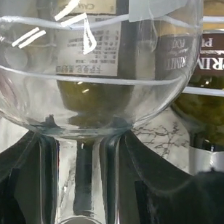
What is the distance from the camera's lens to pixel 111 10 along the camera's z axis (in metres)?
0.089

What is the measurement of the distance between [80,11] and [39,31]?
0.014 meters

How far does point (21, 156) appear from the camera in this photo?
3.76 inches

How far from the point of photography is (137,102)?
0.334 ft

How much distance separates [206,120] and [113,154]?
0.358ft

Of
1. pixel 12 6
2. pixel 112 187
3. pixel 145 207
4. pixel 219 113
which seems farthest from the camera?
pixel 219 113

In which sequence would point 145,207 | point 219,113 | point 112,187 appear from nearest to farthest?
point 145,207
point 112,187
point 219,113

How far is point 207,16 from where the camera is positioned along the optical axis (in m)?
0.180

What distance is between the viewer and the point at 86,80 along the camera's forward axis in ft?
0.297

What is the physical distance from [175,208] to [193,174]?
0.186 meters

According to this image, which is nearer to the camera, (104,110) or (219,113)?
(104,110)

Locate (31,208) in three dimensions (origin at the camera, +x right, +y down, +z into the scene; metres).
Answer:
(-0.027, 0.032, 0.096)

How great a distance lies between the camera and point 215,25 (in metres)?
0.178

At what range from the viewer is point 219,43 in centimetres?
17.9

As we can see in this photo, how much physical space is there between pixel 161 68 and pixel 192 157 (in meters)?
0.134

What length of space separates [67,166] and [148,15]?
0.220 ft

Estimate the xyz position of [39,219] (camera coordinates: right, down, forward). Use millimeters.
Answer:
(-28, 41, 111)

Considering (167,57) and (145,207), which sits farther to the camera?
(167,57)

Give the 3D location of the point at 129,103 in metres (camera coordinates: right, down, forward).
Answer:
(0.006, -0.003, 0.100)

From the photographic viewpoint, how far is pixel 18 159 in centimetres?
9.3

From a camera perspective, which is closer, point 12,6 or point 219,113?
point 12,6

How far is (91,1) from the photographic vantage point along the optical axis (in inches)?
3.41
